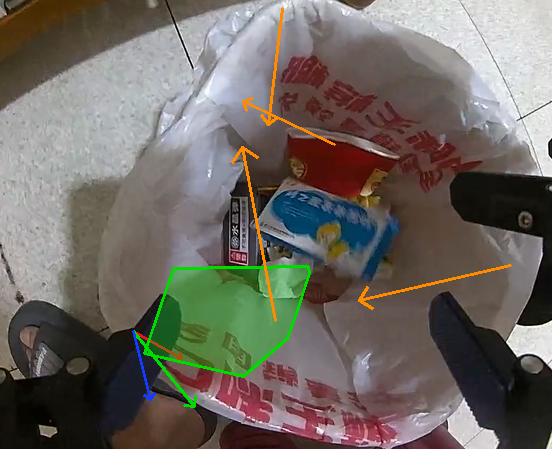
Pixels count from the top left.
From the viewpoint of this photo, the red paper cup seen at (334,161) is thirty centimetres away.
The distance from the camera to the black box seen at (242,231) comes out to thirty-three centimetres.
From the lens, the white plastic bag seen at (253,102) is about nineteen centimetres away.
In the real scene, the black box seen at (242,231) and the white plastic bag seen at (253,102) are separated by sixteen centimetres, point to point.
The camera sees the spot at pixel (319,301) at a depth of thirty-two centimetres.
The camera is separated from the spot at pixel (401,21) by forty-one centimetres.
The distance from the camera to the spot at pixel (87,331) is thirty-three centimetres.
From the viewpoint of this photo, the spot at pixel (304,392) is nineteen centimetres away.
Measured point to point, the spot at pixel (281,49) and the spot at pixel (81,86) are thirty-one centimetres apart.
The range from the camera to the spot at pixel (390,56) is seventeen centimetres.
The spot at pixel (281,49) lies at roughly eighteen centimetres from the camera.
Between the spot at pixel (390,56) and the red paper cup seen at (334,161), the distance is fourteen centimetres.
